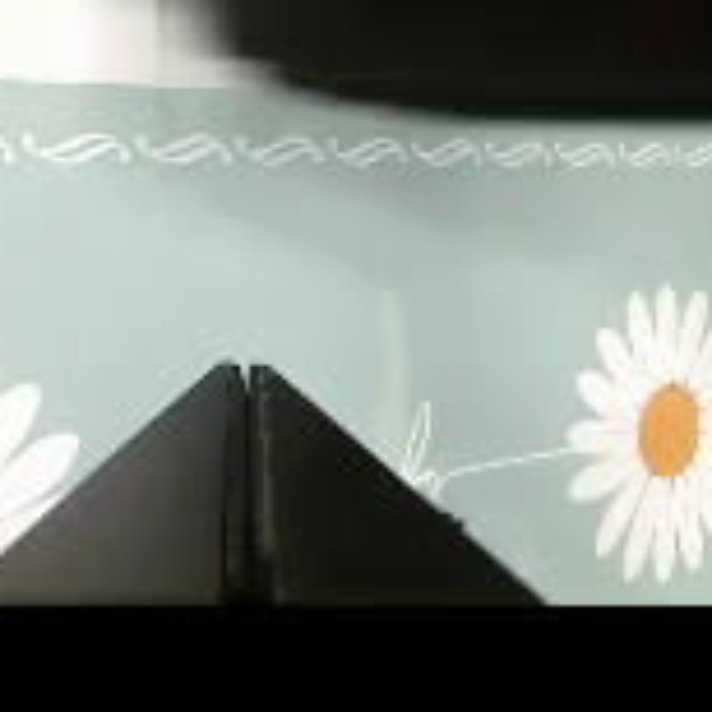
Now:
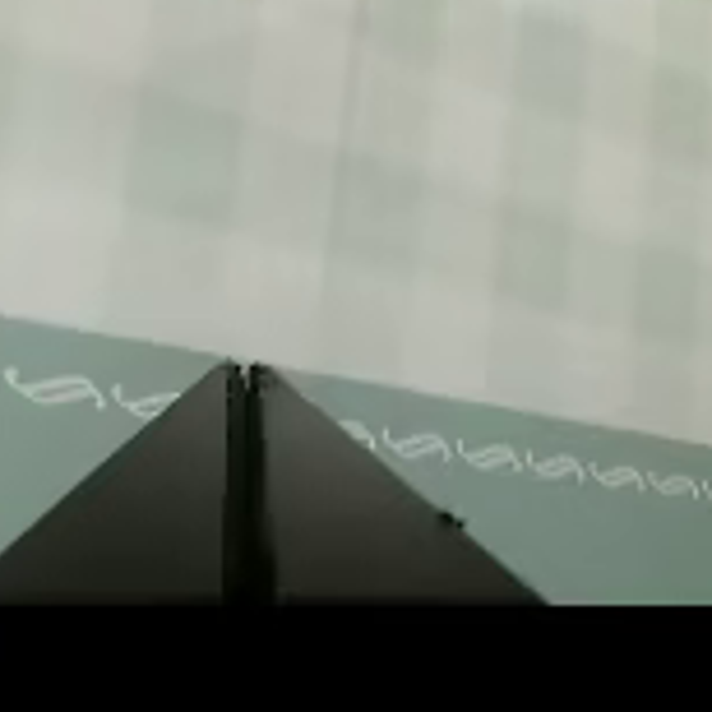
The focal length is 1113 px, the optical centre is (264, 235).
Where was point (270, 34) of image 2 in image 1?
out of view
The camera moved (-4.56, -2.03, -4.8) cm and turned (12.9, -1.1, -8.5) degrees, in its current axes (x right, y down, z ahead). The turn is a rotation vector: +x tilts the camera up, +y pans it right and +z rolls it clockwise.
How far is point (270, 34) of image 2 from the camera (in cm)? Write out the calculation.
Same point in image 1: out of view, so can't triangulate
Estimated depth ~ 38.7 cm
